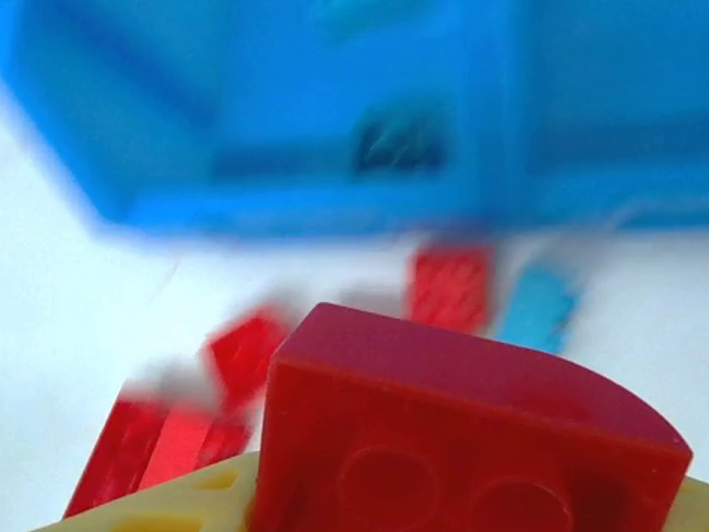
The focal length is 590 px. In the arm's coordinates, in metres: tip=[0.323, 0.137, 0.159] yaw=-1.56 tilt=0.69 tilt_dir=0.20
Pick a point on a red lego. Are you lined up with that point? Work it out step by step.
Red lego: at (466, 465)
Going straight down, the gripper lands at: (441, 487)
Gap right in the image ≈ 0.008 m
Gap up in the image ≈ 0.007 m
Image right, in the arm's axes = (cos(yaw), sin(yaw)) = (cos(-1.56), sin(-1.56)) = (0.011, -1.000)
Image up, in the arm's axes = (-sin(yaw), cos(yaw)) = (1.000, 0.011)
Move = gap right × image right + gap up × image up = 0.008 × (0.011, -1.000) + 0.007 × (1.000, 0.011) = (0.007, -0.008) m
Target = tip + move = (0.323, 0.137) + (0.007, -0.008) = (0.330, 0.129) m
Length of the move = √(0.007² + (-0.008)²) = 0.011 m
Lined up (within 0.02 m)? 0.011 < 0.02, so yes
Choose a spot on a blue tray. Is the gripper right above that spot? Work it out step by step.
Blue tray: at (407, 203)
Going straight down, the gripper lands at: (441, 487)
Gap right in the image ≈ -0.026 m
Gap up in the image ≈ 0.081 m
Image right, in the arm's axes = (cos(yaw), sin(yaw)) = (cos(-1.56), sin(-1.56)) = (0.011, -1.000)
Image up, in the arm's axes = (-sin(yaw), cos(yaw)) = (1.000, 0.011)
Move = gap right × image right + gap up × image up = -0.026 × (0.011, -1.000) + 0.081 × (1.000, 0.011) = (0.081, 0.027) m
Target = tip + move = (0.323, 0.137) + (0.081, 0.027) = (0.404, 0.164) m
Length of the move = √(0.081² + 0.027²) = 0.085 m
Lined up (within 0.02 m)? 0.085 ≥ 0.02, so no
